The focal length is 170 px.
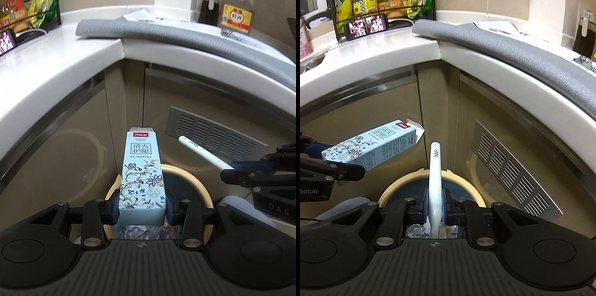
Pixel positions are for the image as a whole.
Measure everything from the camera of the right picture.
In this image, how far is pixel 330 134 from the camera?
295 mm

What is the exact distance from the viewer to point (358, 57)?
0.24 meters

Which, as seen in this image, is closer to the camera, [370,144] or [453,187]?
[370,144]

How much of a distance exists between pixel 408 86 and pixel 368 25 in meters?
0.42

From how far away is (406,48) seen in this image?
266 millimetres

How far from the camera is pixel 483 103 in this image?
29.3 cm

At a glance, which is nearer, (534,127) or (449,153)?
(534,127)

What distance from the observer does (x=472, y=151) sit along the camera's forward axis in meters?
0.39

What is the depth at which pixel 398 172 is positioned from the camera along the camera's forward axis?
492 mm

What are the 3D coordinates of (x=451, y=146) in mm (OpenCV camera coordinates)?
(10, -5, 497)

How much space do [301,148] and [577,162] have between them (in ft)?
1.00

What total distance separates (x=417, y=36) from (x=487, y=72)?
237 millimetres

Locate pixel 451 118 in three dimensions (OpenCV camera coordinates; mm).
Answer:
(9, -75, 429)

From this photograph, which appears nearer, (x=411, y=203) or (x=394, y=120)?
(x=411, y=203)

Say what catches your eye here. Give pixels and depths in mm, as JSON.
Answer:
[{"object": "white tube", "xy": [435, 182], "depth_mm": 142}, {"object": "bin", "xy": [473, 189], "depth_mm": 441}]

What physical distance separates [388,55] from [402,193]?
0.37 metres

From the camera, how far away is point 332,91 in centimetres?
23.6

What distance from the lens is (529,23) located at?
18.63 inches
